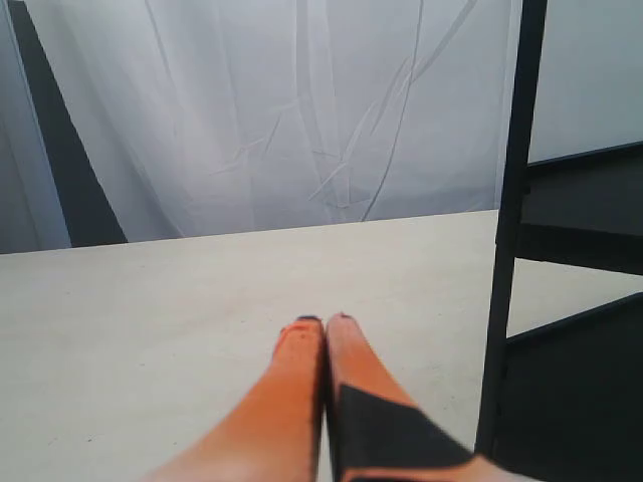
Find a rack post. Give the pixel, then the depth in mm. It may not be in the frame, in which case answer 'none'. Answer: (510, 241), 264 mm
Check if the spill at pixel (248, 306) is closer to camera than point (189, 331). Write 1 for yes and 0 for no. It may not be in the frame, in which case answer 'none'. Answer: none
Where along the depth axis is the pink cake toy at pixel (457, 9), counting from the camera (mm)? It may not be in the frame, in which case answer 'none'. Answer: none
